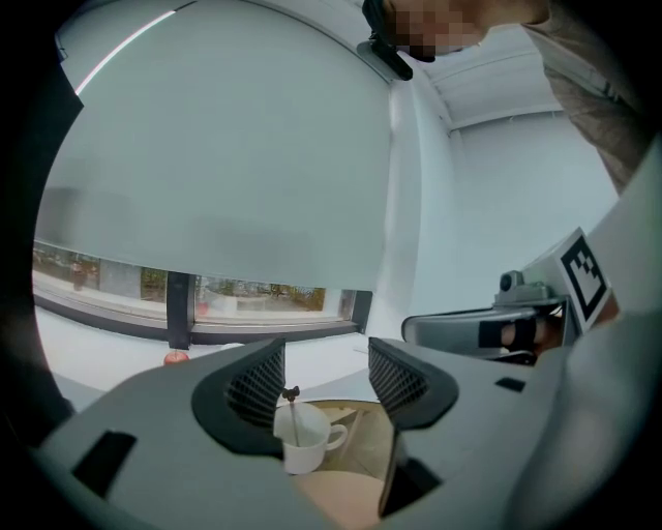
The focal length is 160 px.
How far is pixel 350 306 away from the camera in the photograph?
100.4 cm

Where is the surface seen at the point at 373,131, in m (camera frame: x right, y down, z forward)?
(0.265, -0.828, 0.774)

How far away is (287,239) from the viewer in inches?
21.61

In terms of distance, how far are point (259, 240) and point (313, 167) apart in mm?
377

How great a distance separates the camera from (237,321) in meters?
0.640

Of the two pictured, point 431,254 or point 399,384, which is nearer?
point 399,384

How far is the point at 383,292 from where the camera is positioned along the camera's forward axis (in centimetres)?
84.2

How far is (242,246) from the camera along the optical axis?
1.524 feet

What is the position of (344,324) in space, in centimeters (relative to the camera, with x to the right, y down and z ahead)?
(8.4, 35.7, 90.6)

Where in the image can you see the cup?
(307, 447)

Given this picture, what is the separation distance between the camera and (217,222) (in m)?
0.412

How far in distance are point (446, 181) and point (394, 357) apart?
1531mm

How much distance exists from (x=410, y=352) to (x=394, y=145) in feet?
4.066

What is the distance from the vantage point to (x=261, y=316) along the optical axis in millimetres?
737

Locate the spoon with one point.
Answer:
(294, 414)

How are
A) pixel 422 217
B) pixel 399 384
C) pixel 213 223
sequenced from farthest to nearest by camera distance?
pixel 422 217 → pixel 213 223 → pixel 399 384

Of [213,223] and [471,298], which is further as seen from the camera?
[471,298]

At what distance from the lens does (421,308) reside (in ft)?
2.632
